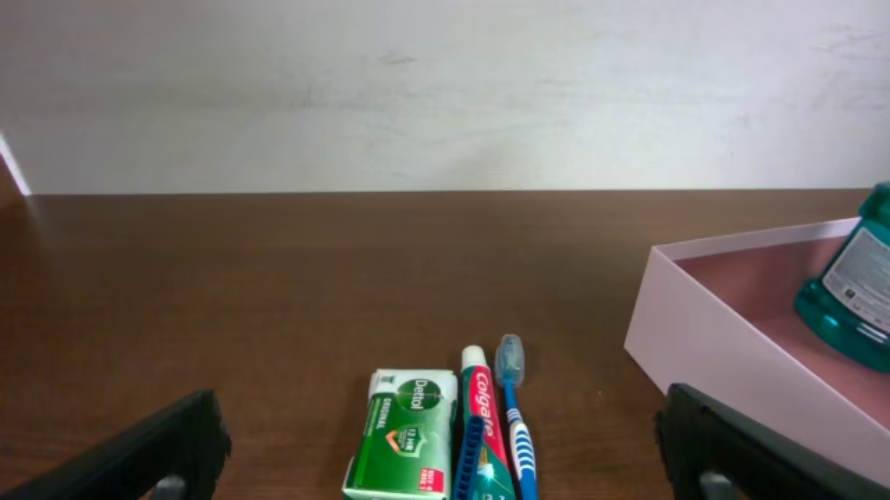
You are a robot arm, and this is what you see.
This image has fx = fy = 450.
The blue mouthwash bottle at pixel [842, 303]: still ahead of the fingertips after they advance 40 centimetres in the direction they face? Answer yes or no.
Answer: No
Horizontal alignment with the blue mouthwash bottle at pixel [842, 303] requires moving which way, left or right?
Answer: right
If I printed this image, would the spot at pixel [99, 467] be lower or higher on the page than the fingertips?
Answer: Lower
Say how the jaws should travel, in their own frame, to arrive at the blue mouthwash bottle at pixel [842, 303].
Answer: Right 28.9 centimetres, down 10.6 centimetres, forward 20.6 centimetres
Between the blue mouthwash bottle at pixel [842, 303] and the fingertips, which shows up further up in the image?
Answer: The blue mouthwash bottle at pixel [842, 303]
